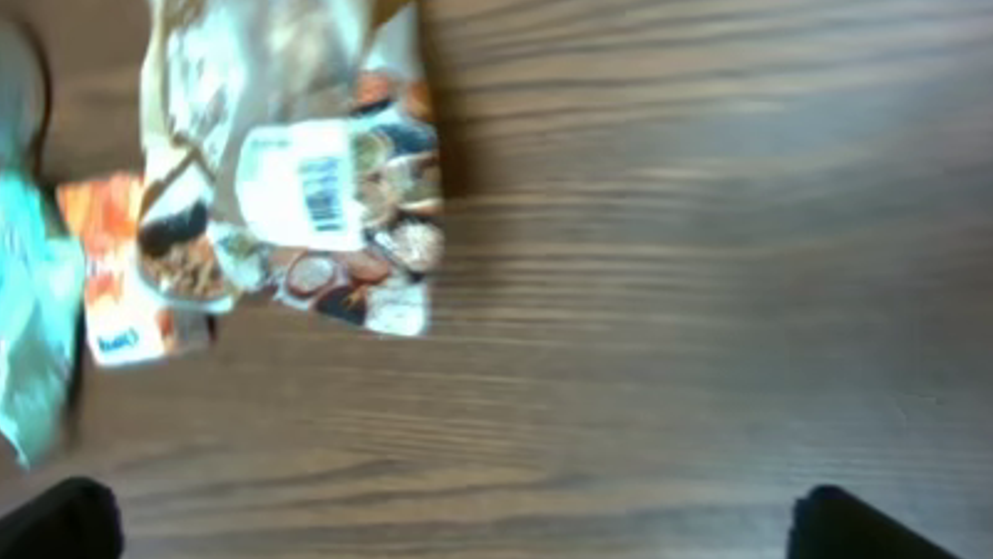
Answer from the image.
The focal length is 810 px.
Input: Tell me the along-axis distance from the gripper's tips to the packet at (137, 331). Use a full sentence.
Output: Ignoring sideways offset, the packet at (137, 331) is ahead of the fingertips along the approach axis by 7.6 inches.
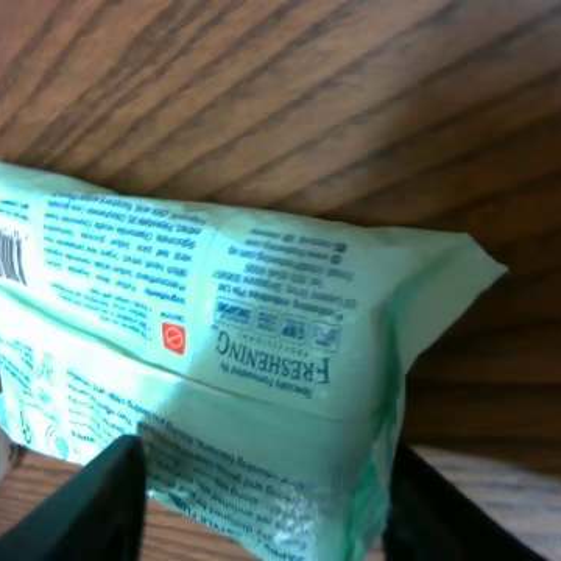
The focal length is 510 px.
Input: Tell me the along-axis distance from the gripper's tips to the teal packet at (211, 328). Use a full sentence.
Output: Ignoring sideways offset, the teal packet at (211, 328) is ahead of the fingertips along the approach axis by 0.2 inches.
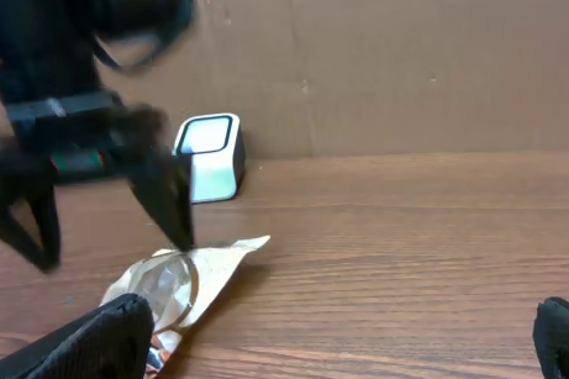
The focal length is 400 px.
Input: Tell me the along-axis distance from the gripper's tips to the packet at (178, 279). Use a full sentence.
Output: Ignoring sideways offset, the packet at (178, 279) is ahead of the fingertips along the approach axis by 7.6 inches.
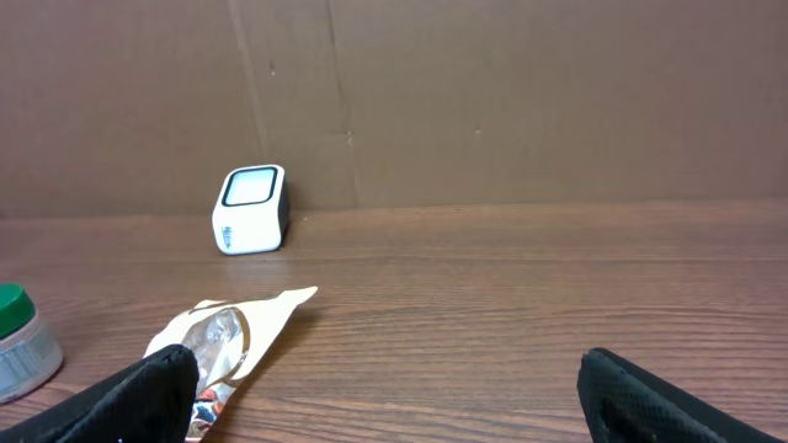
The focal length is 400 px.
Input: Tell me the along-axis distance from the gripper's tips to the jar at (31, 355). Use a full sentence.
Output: Ignoring sideways offset, the jar at (31, 355) is ahead of the fingertips along the approach axis by 7.4 inches.
